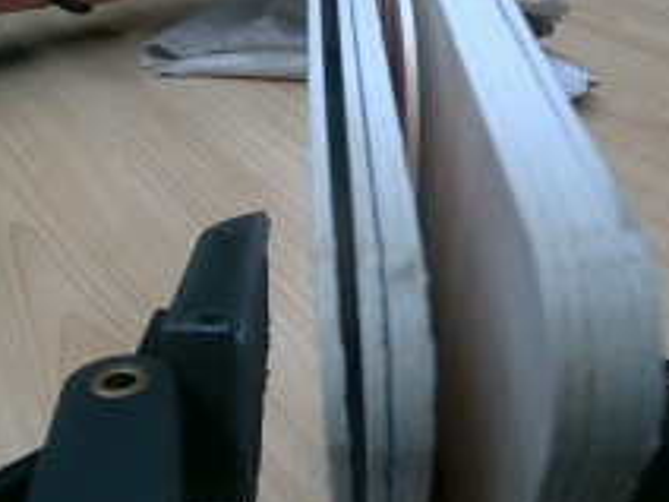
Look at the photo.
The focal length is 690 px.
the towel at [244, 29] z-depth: 13 inches.
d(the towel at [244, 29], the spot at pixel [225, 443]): 11 inches.
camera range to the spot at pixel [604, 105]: 11 inches.
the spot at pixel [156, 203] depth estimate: 10 inches.
